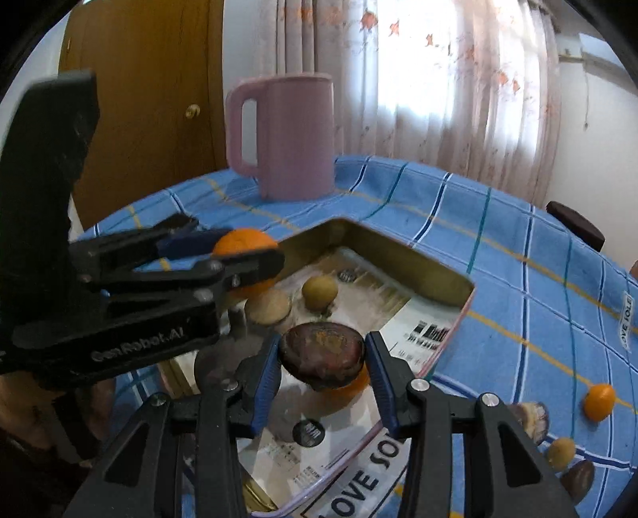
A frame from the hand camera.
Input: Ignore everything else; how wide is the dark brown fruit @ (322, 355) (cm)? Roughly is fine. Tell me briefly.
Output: Probably around 4 cm.
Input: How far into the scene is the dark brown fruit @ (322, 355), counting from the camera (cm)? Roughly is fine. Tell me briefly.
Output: It's 10 cm away.
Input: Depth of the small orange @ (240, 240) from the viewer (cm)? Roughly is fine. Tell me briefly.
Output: I'd estimate 14 cm.
